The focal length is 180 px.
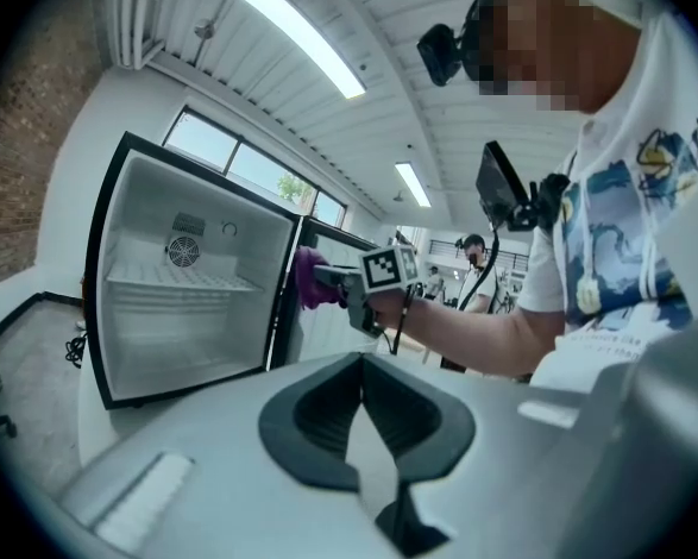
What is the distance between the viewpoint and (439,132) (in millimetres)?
1488

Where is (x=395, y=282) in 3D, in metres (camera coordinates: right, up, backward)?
(0.066, -0.005, -0.250)

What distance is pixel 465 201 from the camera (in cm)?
267.7

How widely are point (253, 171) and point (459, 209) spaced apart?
3735mm

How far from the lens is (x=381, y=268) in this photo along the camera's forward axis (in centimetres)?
25.7

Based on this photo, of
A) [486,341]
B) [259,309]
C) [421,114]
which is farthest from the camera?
[421,114]

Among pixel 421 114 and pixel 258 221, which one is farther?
pixel 421 114

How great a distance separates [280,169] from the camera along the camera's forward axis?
2581 millimetres

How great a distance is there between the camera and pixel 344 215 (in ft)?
13.036

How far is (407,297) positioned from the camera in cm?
27.2

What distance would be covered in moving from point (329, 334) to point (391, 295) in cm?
32.0

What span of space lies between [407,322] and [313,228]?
0.291 meters

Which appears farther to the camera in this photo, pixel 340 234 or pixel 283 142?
pixel 283 142

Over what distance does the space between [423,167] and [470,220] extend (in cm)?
194.3

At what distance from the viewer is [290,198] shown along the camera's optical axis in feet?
9.639

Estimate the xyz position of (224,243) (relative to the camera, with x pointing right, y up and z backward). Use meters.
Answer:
(-0.359, 0.099, -0.455)

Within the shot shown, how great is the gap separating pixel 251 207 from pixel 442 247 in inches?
166.77

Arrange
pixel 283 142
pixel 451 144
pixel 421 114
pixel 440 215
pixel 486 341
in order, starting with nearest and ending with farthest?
pixel 486 341 → pixel 421 114 → pixel 451 144 → pixel 283 142 → pixel 440 215

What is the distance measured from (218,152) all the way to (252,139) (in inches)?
20.96

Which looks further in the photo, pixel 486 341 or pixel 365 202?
pixel 365 202

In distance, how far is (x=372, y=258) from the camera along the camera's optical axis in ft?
0.858

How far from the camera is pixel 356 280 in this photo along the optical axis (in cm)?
29.1

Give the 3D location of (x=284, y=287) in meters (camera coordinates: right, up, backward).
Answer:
(-0.154, -0.019, -0.419)
